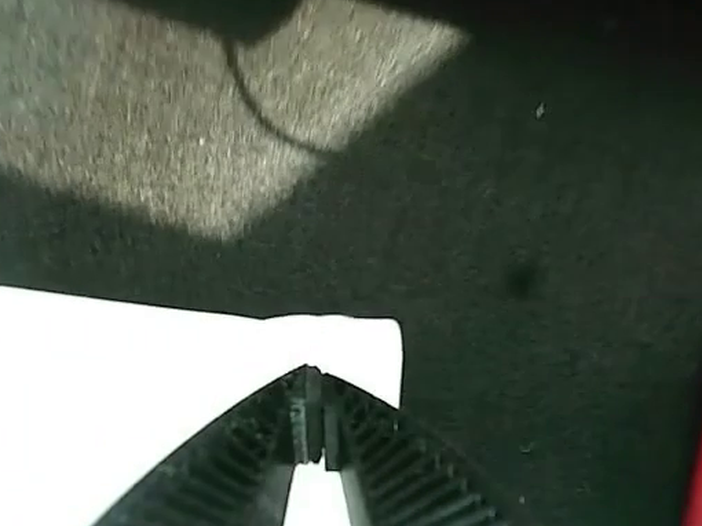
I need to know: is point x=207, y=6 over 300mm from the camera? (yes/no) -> no
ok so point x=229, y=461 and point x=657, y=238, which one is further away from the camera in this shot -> point x=657, y=238
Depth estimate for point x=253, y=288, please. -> around 191mm
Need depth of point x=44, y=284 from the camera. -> around 192mm
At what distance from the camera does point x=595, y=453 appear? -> around 186mm
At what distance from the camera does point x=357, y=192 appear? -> around 193mm
